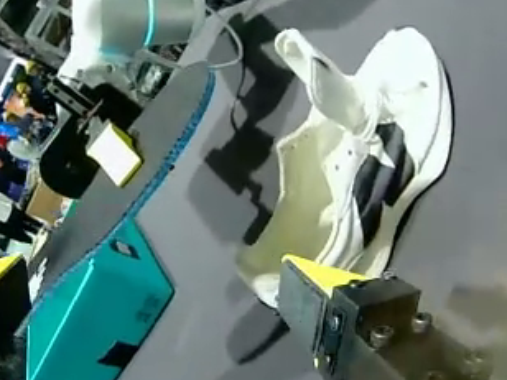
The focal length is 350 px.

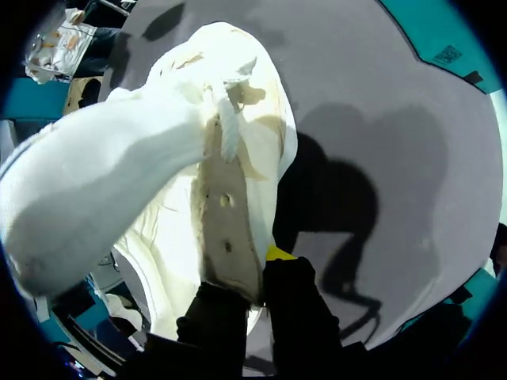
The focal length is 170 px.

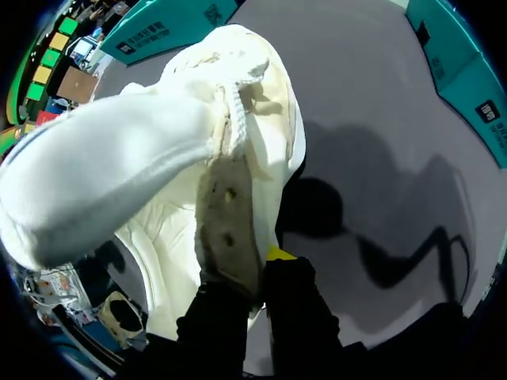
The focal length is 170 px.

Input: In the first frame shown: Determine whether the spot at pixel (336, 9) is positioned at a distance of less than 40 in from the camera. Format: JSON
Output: {"estimate": true}
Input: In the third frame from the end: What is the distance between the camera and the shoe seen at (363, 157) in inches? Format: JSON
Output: {"estimate_in": 10.1}
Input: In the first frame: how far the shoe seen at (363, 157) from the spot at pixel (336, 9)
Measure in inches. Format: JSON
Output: {"estimate_in": 13.6}
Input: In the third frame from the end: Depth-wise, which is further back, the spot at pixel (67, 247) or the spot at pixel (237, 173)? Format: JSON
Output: {"estimate": "spot at pixel (237, 173)"}
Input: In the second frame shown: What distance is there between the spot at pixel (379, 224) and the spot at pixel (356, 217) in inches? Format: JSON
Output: {"estimate_in": 1.1}
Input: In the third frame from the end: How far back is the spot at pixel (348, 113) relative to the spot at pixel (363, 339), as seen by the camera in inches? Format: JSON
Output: {"estimate_in": 7.0}
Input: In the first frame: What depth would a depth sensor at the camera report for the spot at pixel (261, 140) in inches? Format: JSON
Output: {"estimate_in": 20.6}
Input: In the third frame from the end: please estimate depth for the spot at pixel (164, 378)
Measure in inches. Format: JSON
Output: {"estimate_in": 17.6}
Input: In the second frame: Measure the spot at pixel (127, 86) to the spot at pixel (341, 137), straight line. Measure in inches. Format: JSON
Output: {"estimate_in": 13.7}
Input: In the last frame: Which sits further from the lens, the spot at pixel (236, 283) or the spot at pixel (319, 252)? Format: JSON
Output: {"estimate": "spot at pixel (319, 252)"}
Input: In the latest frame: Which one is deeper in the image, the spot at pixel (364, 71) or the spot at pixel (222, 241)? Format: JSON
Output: {"estimate": "spot at pixel (364, 71)"}
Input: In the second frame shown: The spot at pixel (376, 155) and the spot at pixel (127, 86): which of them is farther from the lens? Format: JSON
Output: {"estimate": "spot at pixel (127, 86)"}
